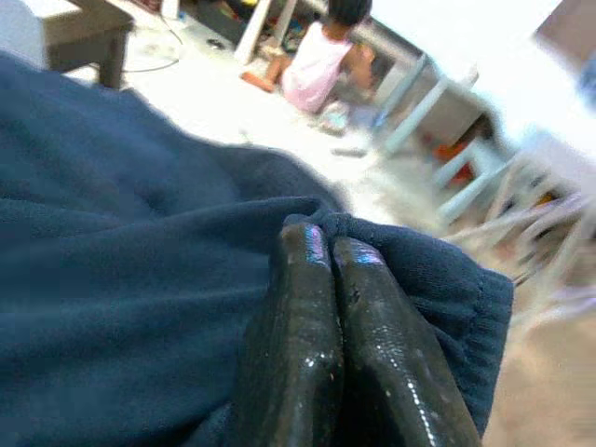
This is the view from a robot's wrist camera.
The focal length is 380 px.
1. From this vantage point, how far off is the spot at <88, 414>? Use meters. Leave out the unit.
0.069
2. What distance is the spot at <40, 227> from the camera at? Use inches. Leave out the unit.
3.6
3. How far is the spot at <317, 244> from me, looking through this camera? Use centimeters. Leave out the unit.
7.6
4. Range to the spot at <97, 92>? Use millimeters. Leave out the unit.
146
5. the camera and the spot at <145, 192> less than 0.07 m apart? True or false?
false
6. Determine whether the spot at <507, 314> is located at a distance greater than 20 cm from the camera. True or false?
false
